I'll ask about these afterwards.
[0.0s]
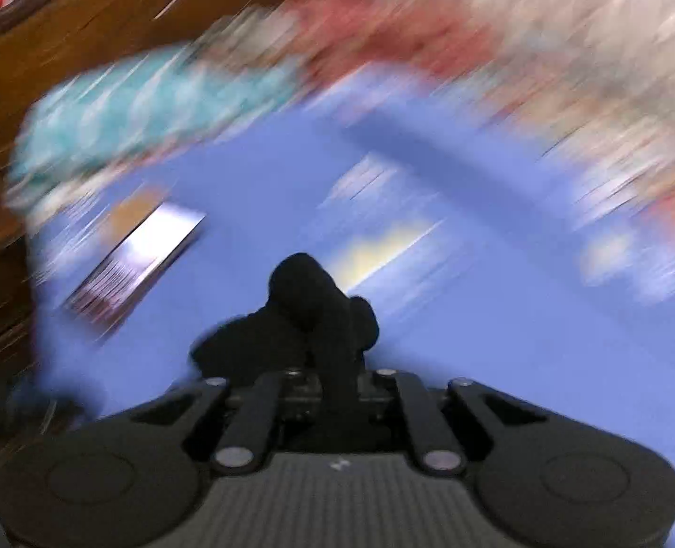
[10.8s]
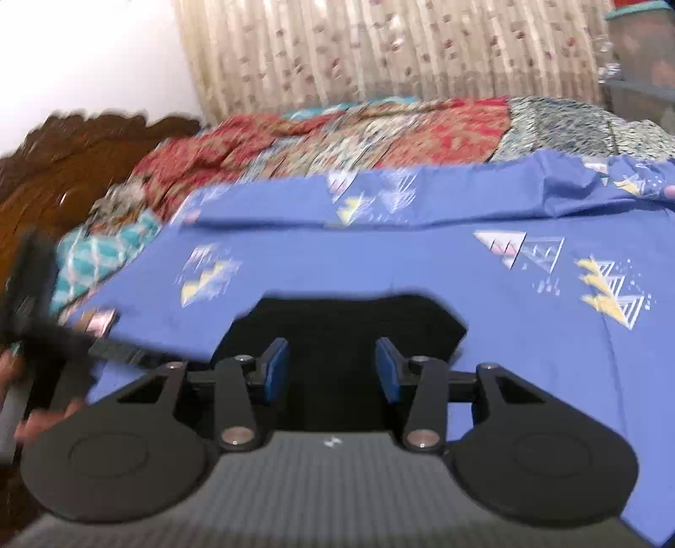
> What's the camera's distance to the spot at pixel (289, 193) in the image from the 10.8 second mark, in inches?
around 30.1 in
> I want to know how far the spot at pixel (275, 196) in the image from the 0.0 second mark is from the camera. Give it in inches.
around 20.4 in
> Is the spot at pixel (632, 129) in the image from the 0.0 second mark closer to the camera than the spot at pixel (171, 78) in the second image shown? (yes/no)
yes
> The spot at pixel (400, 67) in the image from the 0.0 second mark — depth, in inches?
around 33.4 in
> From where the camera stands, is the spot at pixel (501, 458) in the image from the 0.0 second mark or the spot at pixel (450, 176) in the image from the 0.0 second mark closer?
the spot at pixel (501, 458) in the image from the 0.0 second mark
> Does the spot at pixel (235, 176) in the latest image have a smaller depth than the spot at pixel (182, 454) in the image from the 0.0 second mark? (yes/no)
no
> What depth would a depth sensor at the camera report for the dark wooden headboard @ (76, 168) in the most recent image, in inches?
around 42.2 in
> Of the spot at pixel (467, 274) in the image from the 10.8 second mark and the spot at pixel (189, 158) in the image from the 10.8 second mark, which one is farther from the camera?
the spot at pixel (189, 158) in the image from the 10.8 second mark
